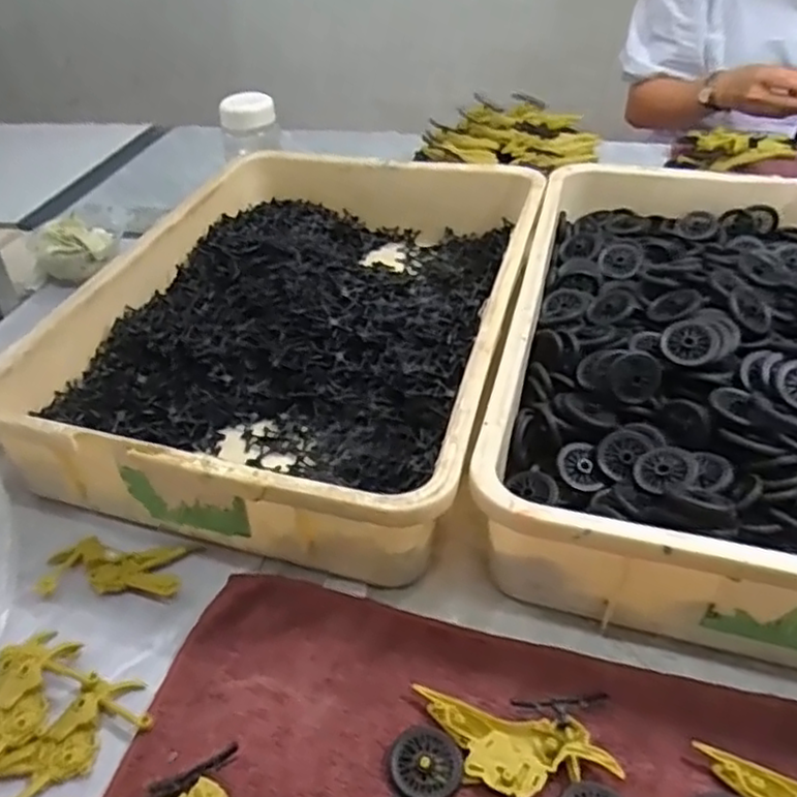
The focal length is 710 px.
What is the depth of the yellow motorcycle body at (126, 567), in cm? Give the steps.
Edges: (37, 583), (180, 584)
Actual size: about 9.9 cm
Apparent size = sqrt((180 - 37)^2 + (584 - 583)^2) = 143 px
Depth = focal length * actual size / apparent size = 710 * 9.9 / 143 = 49.2 cm
